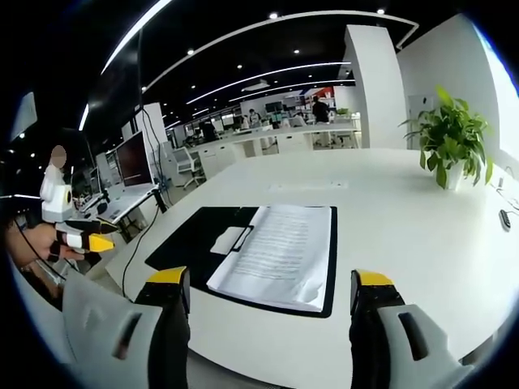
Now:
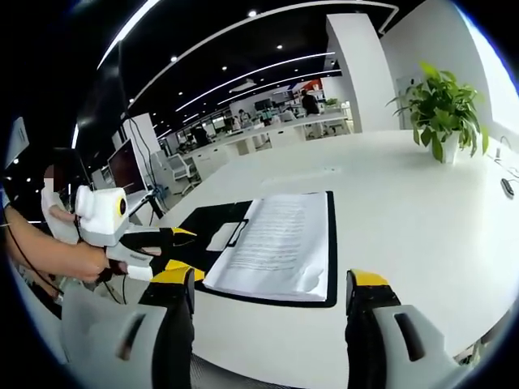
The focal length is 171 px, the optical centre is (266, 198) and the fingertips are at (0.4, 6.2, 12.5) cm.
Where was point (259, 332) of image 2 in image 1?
[260, 335]
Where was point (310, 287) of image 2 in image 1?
[309, 298]
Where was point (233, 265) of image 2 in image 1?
[237, 270]
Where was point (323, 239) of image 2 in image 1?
[325, 254]
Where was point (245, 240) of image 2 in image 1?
[249, 247]
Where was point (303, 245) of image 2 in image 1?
[305, 258]
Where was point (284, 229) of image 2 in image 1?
[288, 240]
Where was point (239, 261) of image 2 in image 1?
[243, 267]
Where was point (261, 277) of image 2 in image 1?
[264, 285]
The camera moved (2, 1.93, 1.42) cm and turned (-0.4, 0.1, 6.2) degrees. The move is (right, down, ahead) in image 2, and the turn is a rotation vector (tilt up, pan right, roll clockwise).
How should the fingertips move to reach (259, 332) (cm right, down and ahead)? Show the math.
In image 1: (260, 335)
Lens distortion: too large to triangulate
Estimated depth ≈ 17.8 cm
Right of the camera ≈ -0.9 cm
Down from the camera ≈ 18.1 cm
From the fingertips = (right, down, depth) - fingertips = (-0.9, 18.1, 17.8) - (0.4, 6.2, 12.5) = (-1.3, 11.9, 5.3) cm
Between the fingers? no
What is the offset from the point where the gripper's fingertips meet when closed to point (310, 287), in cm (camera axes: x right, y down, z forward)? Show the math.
In image 1: (309, 298)
Lens distortion: too large to triangulate
Estimated depth ≈ 21.0 cm
Right of the camera ≈ 6.1 cm
Down from the camera ≈ 12.4 cm
From the fingertips = (right, down, depth) - fingertips = (6.1, 12.4, 21.0) - (0.4, 6.2, 12.5) = (5.7, 6.2, 8.5) cm
Between the fingers? no
